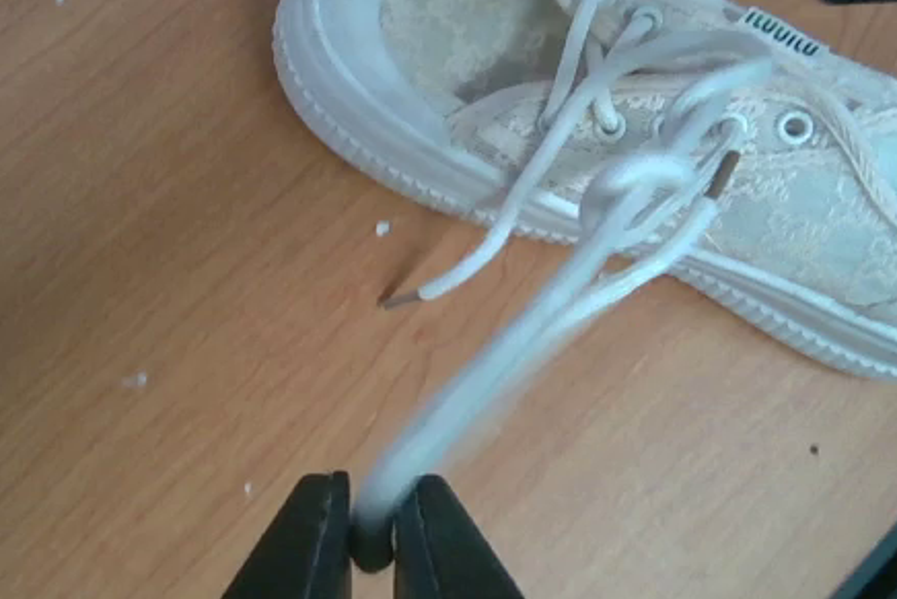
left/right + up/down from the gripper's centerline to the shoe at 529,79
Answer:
1.9 inches to the right and 0.4 inches up
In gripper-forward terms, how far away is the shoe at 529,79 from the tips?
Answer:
around 6.8 inches
